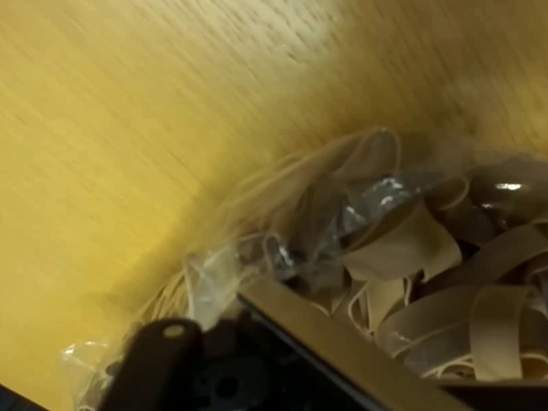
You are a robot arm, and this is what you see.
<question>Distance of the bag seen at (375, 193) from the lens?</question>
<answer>Roughly 14.9 centimeters</answer>
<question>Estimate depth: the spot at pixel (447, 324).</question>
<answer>Roughly 13.3 centimeters</answer>
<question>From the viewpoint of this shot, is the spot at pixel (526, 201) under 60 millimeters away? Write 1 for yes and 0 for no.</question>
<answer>0</answer>
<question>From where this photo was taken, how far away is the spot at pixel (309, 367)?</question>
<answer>Roughly 9.7 centimeters</answer>
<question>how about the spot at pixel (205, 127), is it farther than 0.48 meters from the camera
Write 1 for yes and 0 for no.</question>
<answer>0</answer>
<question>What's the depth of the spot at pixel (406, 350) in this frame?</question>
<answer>Roughly 13.6 centimeters</answer>
